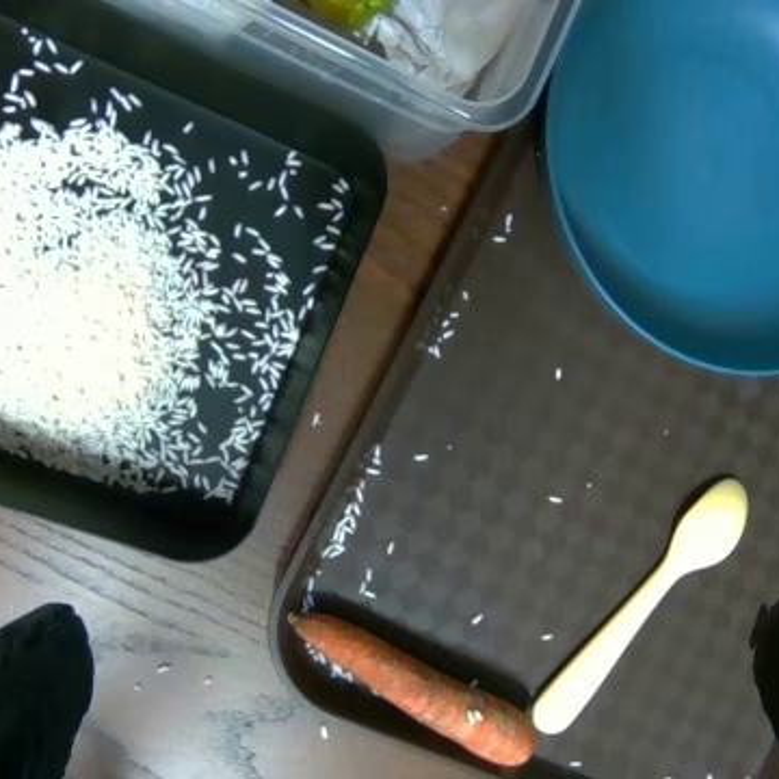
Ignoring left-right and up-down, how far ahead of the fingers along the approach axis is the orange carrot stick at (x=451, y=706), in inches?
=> 6.1
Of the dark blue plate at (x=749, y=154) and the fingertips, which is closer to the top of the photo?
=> The dark blue plate at (x=749, y=154)
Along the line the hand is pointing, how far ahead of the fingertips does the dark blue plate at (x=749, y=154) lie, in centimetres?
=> 30.2
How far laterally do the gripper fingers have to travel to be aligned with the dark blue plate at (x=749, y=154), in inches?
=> right by 6.7
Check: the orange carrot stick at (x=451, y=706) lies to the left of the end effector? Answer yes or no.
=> No
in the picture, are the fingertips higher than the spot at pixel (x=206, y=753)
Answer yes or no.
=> Yes
